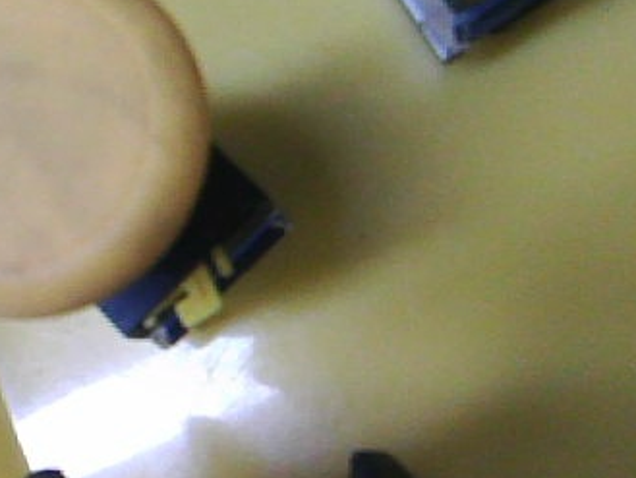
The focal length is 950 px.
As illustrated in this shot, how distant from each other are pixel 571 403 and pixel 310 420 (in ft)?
0.142

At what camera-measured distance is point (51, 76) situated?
0.095 m

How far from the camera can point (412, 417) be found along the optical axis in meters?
0.166

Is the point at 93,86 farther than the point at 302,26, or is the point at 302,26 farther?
the point at 302,26

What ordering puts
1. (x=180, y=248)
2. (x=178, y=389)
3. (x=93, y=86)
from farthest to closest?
(x=178, y=389) → (x=180, y=248) → (x=93, y=86)

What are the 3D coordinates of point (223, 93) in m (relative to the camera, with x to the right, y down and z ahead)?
(-0.017, -0.027, 0.175)

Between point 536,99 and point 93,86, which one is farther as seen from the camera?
point 536,99

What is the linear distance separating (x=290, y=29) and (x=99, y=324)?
6.4cm

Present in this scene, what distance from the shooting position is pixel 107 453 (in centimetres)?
16.7

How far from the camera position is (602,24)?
0.568 ft

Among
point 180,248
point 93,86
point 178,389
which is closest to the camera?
point 93,86

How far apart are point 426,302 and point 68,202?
0.087 metres

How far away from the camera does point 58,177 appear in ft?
0.309

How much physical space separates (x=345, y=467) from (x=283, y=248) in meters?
0.040

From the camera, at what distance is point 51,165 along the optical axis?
0.094m

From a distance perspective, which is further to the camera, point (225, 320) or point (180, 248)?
point (225, 320)

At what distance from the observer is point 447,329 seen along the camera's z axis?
167mm

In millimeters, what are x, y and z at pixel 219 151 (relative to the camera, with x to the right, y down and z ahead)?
(-14, -12, 135)

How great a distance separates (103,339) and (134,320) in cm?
3.9

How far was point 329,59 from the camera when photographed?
17.5 centimetres

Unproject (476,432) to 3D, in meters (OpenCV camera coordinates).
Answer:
(0.027, 0.033, 0.165)

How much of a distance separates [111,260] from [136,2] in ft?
0.089

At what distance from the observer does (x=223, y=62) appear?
0.176 meters
